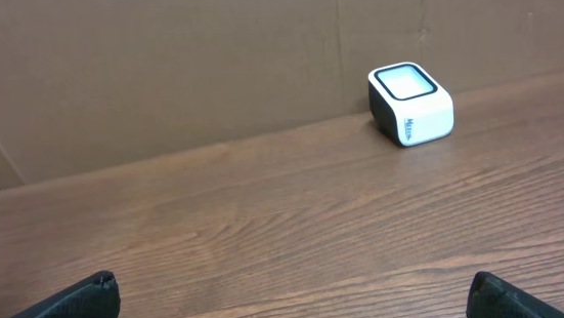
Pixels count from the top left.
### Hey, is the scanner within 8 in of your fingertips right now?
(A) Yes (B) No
B

